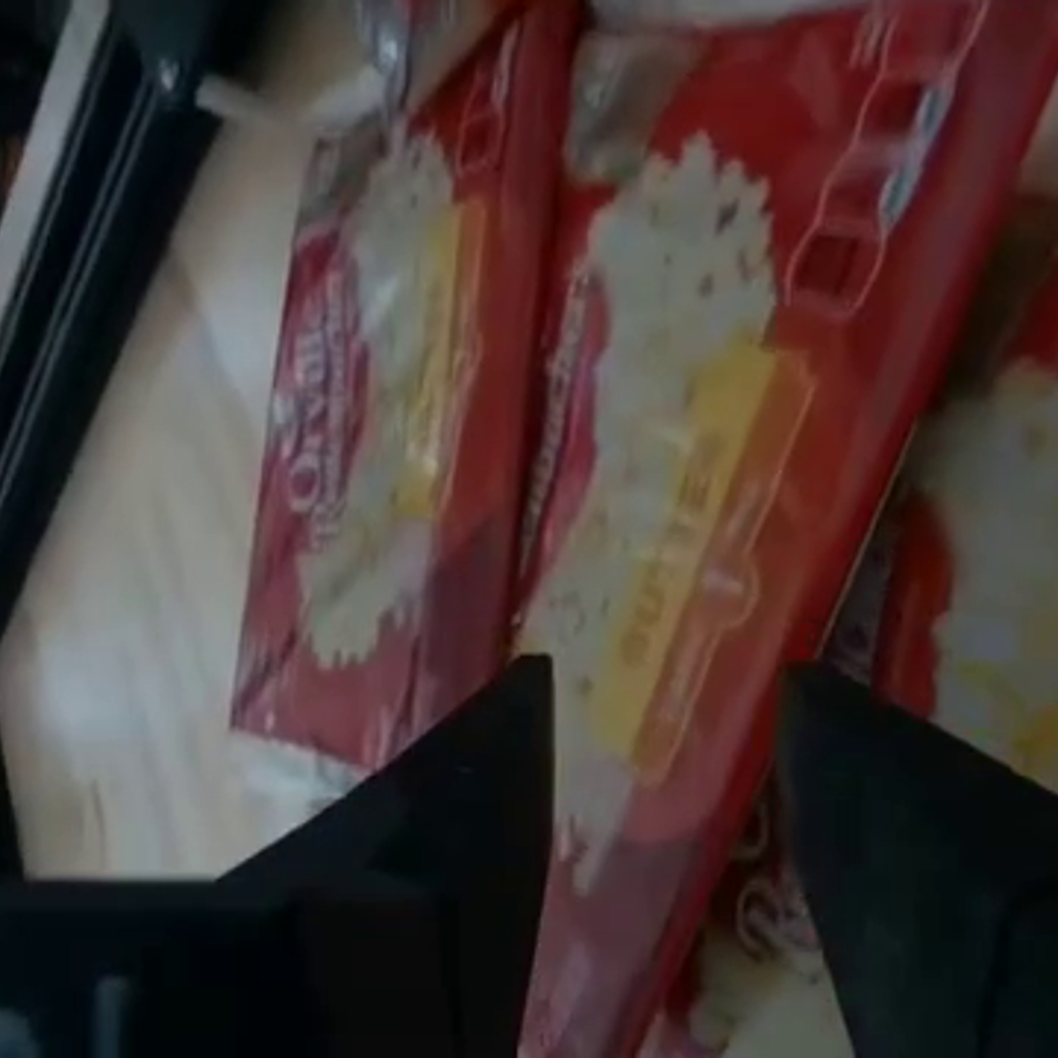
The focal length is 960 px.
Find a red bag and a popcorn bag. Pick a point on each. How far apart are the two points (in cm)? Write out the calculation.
Red bag: at (794, 148), depth ≈ 13.8 cm
Popcorn bag: at (374, 627), depth ≈ 19.8 cm
Gap across the image ≈ 10.6 cm
Depth gap = 19.8 − 13.8 = 6.0 cm
Straight-line distance = √(gap across the image² + depth gap²) = √(10.6² + 6.0²) = 12.2 cm
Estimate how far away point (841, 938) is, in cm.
8.6
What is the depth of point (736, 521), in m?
0.137
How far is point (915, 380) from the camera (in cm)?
12.0
